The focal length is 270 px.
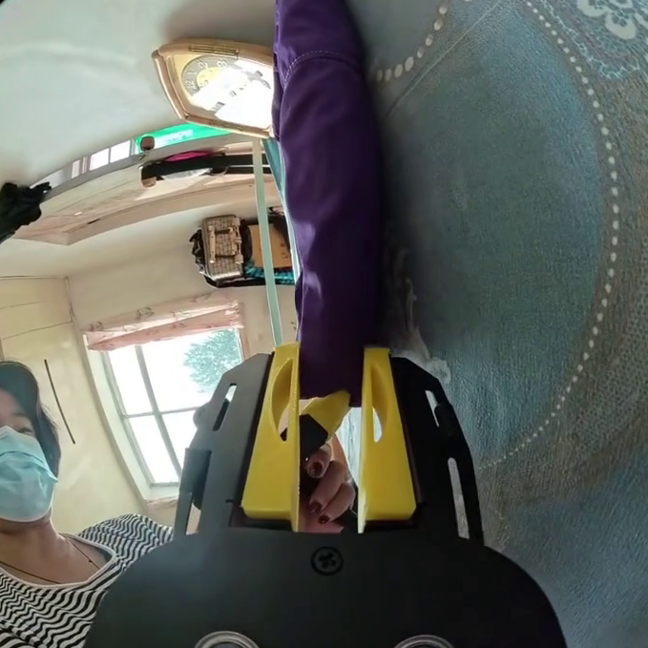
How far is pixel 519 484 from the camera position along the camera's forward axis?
75 millimetres

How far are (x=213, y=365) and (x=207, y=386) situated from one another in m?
0.32

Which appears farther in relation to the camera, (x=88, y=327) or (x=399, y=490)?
(x=88, y=327)

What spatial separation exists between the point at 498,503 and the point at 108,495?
4720 mm

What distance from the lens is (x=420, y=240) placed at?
0.13m

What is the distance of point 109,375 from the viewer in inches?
121.50

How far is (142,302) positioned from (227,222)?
1.64m

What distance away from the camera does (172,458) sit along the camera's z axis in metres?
3.47

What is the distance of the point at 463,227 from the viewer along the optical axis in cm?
9.9

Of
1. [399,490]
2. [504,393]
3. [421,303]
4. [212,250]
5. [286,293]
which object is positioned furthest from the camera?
[286,293]

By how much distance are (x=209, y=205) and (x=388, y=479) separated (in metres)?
2.35

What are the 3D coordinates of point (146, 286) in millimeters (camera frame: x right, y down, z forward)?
(-2165, -508, 2868)

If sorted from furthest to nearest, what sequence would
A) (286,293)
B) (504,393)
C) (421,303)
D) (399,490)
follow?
(286,293), (421,303), (504,393), (399,490)

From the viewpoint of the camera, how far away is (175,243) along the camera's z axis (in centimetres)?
271.8

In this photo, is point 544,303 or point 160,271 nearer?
point 544,303

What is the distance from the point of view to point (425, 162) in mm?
113

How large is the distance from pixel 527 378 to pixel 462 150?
0.300ft

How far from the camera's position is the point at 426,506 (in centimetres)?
5.5

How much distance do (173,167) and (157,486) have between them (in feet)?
15.68

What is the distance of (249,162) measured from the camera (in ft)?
3.38

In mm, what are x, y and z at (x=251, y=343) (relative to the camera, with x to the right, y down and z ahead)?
(-902, 225, 3255)

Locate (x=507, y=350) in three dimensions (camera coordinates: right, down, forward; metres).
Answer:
(0.068, 0.008, 0.086)

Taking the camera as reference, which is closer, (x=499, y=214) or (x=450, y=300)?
(x=499, y=214)
